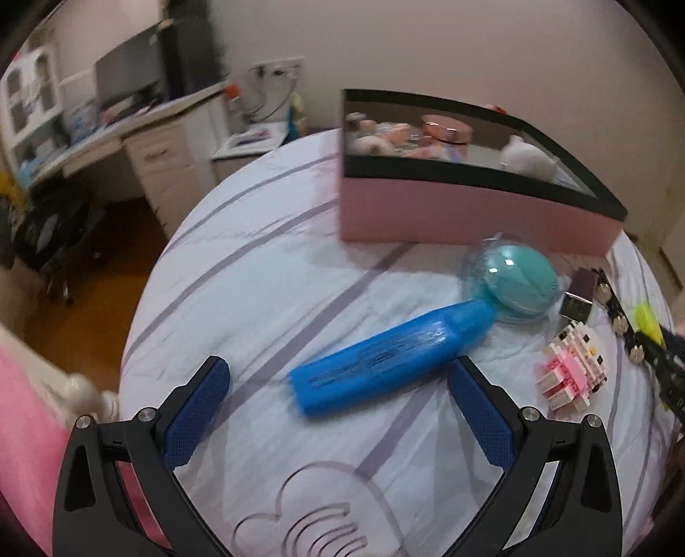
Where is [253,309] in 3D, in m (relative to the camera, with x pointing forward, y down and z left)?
(0.130, 0.014, 0.042)

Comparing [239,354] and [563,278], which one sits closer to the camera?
[239,354]

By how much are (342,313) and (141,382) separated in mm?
113

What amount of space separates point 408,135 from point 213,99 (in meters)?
1.094

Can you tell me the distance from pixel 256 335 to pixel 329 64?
1.306 meters

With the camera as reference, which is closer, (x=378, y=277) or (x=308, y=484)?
(x=308, y=484)

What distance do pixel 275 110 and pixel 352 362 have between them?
136.1 cm

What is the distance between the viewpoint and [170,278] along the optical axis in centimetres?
14.4

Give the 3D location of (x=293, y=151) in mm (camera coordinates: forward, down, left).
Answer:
(258, -141, 46)

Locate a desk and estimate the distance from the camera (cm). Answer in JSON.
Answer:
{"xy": [129, 142], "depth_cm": 67.0}

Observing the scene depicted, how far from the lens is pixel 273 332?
0.399ft

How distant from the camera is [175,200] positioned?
92.2cm

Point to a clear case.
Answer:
(514,279)

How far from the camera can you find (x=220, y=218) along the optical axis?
0.592 ft

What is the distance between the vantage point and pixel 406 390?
104 mm

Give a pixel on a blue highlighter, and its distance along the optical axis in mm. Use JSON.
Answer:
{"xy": [385, 356], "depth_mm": 102}

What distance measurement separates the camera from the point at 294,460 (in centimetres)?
8.4

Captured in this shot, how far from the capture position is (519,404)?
9.3cm

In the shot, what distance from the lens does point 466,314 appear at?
11.1 centimetres

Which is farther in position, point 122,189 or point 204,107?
point 122,189
